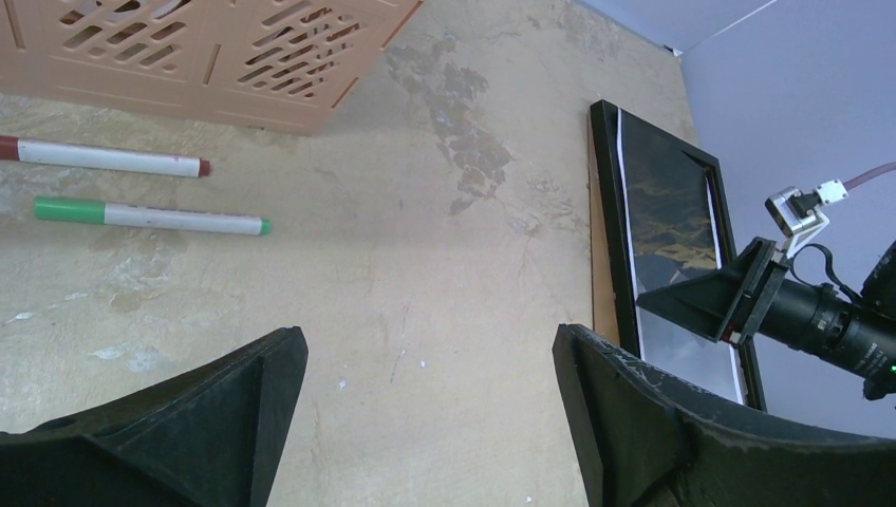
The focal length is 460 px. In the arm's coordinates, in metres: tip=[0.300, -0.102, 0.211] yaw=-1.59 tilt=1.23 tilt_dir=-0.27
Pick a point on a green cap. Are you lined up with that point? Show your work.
Green cap: at (54, 208)
Spot straight below the gripper: (267, 370)
Error right in the image ≈ -0.127 m
Error up in the image ≈ 0.079 m
Image right, in the arm's axes = (cos(yaw), sin(yaw)) = (cos(-1.59), sin(-1.59)) = (-0.019, -1.000)
Image up, in the arm's axes = (-sin(yaw), cos(yaw)) = (1.000, -0.019)
Move = error right × image right + error up × image up = -0.127 × (-0.019, -1.000) + 0.079 × (1.000, -0.019) = (0.081, 0.125) m
Target = tip + move = (0.300, -0.102) + (0.081, 0.125) = (0.381, 0.023) m
Length of the move = √(0.081² + 0.125²) = 0.149 m
Lined up (within 0.02 m)? 0.149 ≥ 0.02, so no
